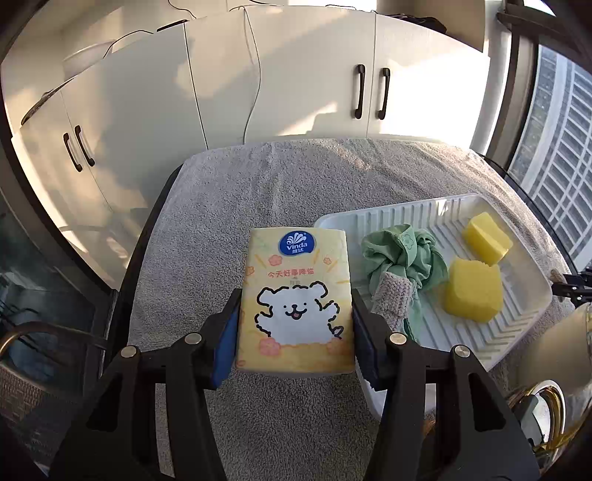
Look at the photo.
distance camera the yellow tissue pack at (293,296)
Answer: Estimated at 10.0 centimeters.
Which is closer to the camera if you compare the grey towel at (258,192) and the crumpled green cloth at (403,255)?
Answer: The crumpled green cloth, by the look of it.
Depth of the spot at (114,209) from the viewer?
Answer: It's 55.6 centimeters away.
